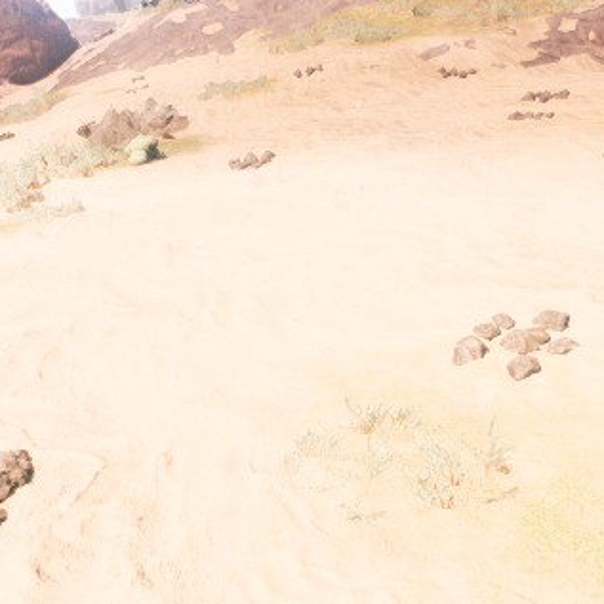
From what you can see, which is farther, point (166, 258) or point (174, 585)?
point (166, 258)

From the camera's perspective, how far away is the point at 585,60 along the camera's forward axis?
12.1 metres

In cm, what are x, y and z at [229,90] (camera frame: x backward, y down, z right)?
(-1070, -330, -121)

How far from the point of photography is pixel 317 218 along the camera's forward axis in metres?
4.82

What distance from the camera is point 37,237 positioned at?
4978 mm

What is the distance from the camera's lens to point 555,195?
483 centimetres

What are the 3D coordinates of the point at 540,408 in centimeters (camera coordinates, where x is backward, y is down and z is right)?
(-210, 38, 81)

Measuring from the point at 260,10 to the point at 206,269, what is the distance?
13371 millimetres

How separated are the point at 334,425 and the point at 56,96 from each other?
15.3 metres

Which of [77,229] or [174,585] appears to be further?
[77,229]

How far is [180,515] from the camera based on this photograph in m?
1.65

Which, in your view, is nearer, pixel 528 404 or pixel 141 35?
pixel 528 404

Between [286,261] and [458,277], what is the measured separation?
103cm

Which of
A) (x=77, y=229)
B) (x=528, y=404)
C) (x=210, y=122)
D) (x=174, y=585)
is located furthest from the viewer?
(x=210, y=122)

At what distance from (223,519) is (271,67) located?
449 inches

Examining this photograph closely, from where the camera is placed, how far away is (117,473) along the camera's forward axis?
1.90m

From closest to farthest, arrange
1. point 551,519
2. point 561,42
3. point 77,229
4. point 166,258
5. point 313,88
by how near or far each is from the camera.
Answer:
point 551,519 → point 166,258 → point 77,229 → point 313,88 → point 561,42

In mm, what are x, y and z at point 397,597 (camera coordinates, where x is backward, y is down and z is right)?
(-1318, 682, 221)

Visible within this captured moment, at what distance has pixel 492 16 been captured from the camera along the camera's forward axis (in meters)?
12.9

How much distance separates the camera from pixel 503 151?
6.53 meters

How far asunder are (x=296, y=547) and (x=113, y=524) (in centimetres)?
54

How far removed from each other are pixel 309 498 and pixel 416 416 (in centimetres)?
51

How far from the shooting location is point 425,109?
9121 mm
